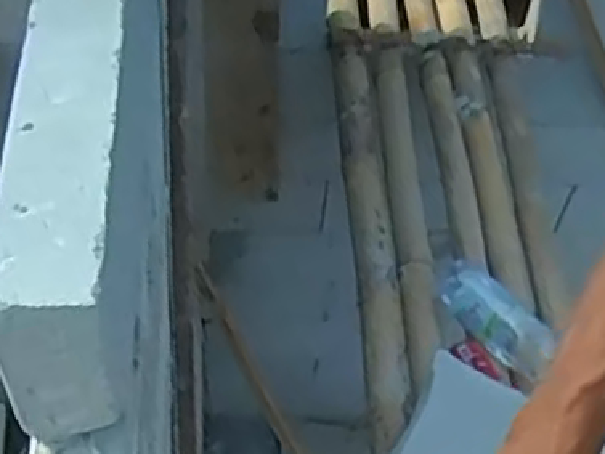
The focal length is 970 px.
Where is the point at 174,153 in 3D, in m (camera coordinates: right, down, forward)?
(-0.165, -0.094, 1.236)

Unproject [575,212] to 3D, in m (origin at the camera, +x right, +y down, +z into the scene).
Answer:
(0.672, -0.035, 2.412)

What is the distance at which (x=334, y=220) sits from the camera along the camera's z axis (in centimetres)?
258.4

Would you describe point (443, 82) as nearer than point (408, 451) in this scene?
No

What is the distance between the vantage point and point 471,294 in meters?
1.532

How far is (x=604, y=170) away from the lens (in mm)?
2409

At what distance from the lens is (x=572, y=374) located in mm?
491

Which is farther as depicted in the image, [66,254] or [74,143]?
[74,143]

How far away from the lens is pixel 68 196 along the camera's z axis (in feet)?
2.093

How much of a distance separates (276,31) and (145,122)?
0.885 m

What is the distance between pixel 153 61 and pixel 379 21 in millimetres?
1047

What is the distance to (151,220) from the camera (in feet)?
3.915

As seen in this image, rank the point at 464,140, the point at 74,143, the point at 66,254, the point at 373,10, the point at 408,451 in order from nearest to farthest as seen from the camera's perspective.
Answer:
the point at 66,254 → the point at 74,143 → the point at 408,451 → the point at 464,140 → the point at 373,10

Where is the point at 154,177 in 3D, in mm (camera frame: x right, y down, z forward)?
(-182, -61, 1188)

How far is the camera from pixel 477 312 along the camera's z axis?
153.5 centimetres

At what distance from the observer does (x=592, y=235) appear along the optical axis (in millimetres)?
2390

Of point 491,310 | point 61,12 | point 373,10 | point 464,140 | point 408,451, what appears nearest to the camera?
point 61,12

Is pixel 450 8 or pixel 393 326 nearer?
pixel 393 326

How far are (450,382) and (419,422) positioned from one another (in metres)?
0.075

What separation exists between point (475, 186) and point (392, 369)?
0.497 m

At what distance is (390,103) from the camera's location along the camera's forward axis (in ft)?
6.222

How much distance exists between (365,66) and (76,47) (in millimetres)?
1175

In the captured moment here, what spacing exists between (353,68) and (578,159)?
747 mm
